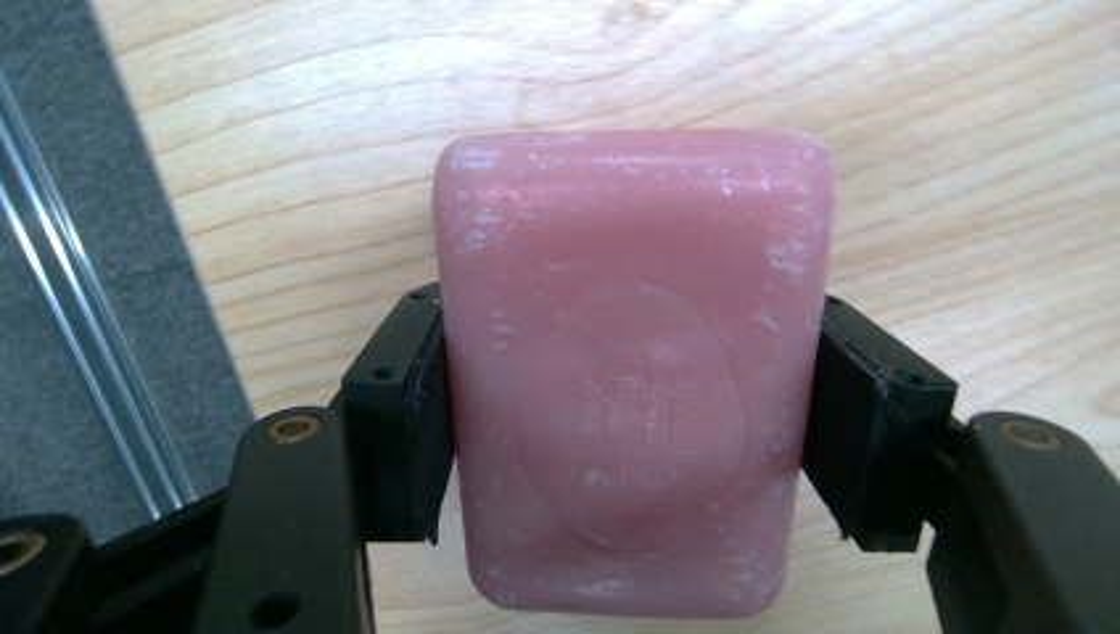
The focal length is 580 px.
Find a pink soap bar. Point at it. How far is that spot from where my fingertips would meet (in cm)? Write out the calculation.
Where the fingertips would meet: at (611, 327), depth ~ 11.2 cm
Pink soap bar: at (632, 244), depth ~ 7.1 cm
Forward = object depth - fingertip depth = 7.1 - 11.2 = -4.1 cm
Right of the fingertips ~ -0.1 cm
Down from the fingertips ~ -1.1 cm
Straight-line distance = sqrt(forward**2 + right**2 + down**2) = sqrt((-4.1)**2 + (-0.1)**2 + (-1.1)**2) = 4.2 cm
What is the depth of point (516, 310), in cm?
7.4
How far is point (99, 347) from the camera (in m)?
0.849
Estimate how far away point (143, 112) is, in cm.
11.0
